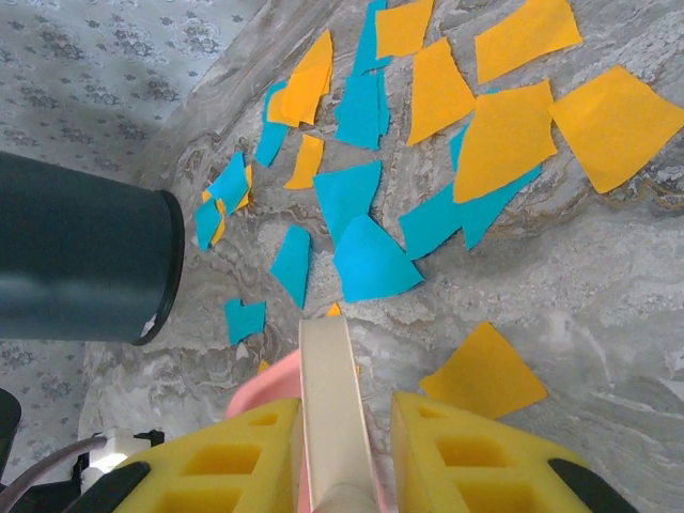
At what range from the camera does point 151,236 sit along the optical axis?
0.533 metres

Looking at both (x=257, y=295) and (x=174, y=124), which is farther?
(x=174, y=124)

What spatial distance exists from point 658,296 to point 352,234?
0.202 meters

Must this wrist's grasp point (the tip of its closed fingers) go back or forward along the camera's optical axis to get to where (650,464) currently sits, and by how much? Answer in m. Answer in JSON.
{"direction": "forward", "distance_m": 0.093}

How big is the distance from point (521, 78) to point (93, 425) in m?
0.782

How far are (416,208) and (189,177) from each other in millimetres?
393

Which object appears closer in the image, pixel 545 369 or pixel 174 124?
pixel 545 369

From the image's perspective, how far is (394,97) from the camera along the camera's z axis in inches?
13.09

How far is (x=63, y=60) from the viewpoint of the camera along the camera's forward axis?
1.802 ft

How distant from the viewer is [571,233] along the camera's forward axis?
0.737ft

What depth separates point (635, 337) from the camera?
0.648ft

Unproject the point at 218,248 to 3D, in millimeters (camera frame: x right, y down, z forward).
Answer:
(-146, -10, 489)

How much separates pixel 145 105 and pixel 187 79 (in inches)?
3.52

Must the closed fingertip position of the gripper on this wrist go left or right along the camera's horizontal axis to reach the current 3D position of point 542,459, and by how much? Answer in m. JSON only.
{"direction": "right", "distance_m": 0.029}

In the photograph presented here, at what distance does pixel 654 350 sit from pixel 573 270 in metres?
0.051

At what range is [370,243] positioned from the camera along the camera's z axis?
0.322 meters

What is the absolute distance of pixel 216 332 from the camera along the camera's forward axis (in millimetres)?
462

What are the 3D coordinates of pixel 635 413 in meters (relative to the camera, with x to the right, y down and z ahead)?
(0.136, 0.073, 0.193)

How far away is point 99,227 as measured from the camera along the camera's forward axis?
0.492m

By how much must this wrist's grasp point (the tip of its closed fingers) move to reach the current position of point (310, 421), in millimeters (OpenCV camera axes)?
(-7, -4, -14)

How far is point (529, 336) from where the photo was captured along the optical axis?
9.10 inches

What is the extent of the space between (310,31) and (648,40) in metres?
0.314

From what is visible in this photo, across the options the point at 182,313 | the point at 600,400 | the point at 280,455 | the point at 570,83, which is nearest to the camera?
the point at 280,455

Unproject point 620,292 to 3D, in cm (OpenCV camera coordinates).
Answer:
(13.7, 1.8, 20.5)

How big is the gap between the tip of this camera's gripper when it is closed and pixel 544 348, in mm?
171

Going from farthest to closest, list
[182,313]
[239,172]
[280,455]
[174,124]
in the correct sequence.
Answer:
[174,124] > [182,313] > [239,172] > [280,455]

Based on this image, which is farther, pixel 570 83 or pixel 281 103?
pixel 281 103
